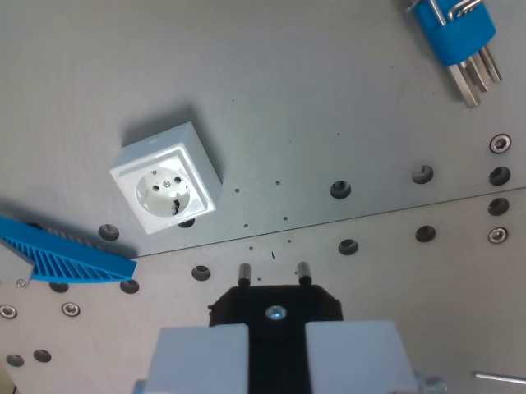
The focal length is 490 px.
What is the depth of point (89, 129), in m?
0.403
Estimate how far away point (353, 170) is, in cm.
42.5
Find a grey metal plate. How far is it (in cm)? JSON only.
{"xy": [452, 291], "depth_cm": 49.1}
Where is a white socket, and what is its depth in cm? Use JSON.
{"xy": [165, 176], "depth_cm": 38.7}
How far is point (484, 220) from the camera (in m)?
0.451
